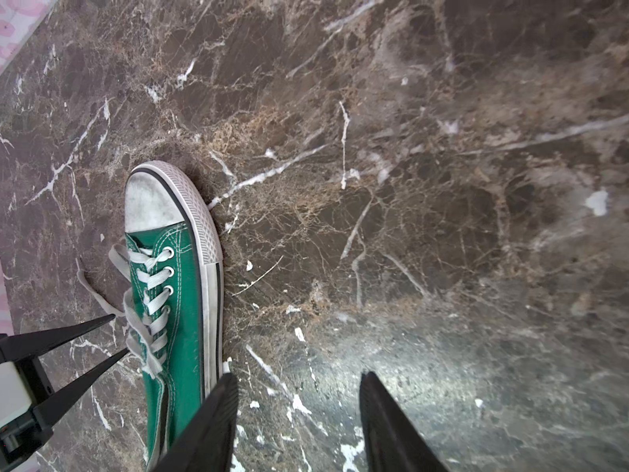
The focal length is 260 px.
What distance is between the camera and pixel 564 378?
0.149 metres

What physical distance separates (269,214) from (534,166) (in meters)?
0.167

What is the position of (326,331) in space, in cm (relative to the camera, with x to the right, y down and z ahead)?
(0.8, 6.8, 20.2)

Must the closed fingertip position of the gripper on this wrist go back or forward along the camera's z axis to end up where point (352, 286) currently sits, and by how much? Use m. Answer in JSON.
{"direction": "forward", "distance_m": 0.097}

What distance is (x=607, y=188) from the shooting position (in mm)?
136

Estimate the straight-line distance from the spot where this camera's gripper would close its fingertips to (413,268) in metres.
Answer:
0.111

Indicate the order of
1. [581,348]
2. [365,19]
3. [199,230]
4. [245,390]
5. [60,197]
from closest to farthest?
[581,348]
[365,19]
[199,230]
[245,390]
[60,197]

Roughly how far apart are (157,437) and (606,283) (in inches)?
12.74

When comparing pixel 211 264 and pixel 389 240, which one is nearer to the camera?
pixel 389 240

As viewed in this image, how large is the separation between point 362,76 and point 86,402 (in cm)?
53.6

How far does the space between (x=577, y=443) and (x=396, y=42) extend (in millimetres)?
233

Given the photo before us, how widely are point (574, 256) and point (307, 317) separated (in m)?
0.160

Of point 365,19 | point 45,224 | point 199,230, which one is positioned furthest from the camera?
point 45,224

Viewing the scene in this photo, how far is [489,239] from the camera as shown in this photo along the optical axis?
156 mm

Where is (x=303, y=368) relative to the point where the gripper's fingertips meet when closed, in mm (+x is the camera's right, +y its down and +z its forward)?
(-3, 50, 120)

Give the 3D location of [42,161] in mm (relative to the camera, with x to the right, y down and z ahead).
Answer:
(-404, -103, 366)

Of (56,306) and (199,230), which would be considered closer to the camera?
(199,230)

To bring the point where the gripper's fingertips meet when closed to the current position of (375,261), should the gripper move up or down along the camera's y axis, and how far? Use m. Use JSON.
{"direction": "up", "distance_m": 0.034}

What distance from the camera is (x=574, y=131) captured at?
139mm

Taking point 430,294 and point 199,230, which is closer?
point 430,294

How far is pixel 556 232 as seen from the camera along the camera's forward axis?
0.475 ft

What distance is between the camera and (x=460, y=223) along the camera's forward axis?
0.161m

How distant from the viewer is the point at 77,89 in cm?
31.3

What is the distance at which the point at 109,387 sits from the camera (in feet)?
1.118

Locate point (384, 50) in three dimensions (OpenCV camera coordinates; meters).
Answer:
(0.043, -0.109, 0.170)

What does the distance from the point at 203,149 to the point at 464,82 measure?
0.203 metres

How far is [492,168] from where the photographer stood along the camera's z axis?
0.153m
